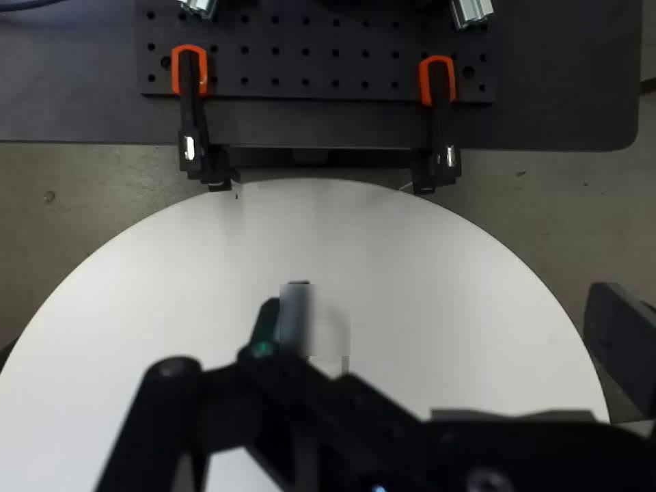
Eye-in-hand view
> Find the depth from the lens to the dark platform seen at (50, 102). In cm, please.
In this image, the depth of the dark platform seen at (50, 102) is roughly 43.9cm.
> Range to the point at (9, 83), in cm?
The point at (9, 83) is at a depth of 43.6cm.
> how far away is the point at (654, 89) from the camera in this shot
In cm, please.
The camera is separated from the point at (654, 89) by 142.2cm.
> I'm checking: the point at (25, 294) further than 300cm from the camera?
no
